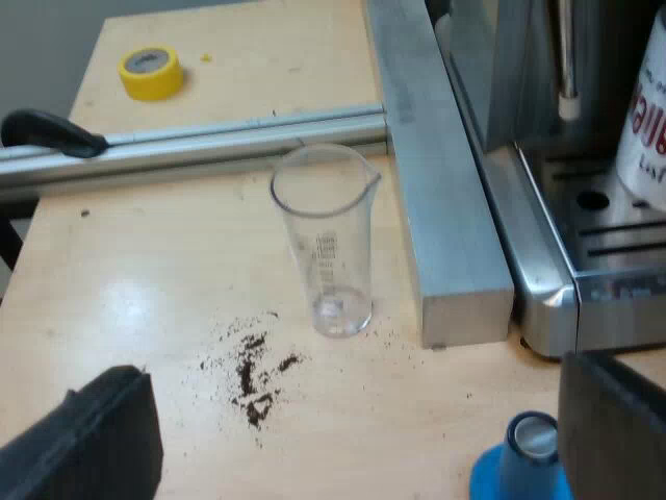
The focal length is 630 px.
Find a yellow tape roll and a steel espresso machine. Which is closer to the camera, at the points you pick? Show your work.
Yellow tape roll: at (151, 73), depth ≈ 57.3 cm
Steel espresso machine: at (542, 70), depth ≈ 37.6 cm
Depths: 37.6 < 57.3
Closer to the camera: steel espresso machine
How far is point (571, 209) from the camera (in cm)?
37.2
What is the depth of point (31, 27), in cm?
78.5
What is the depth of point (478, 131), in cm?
43.0
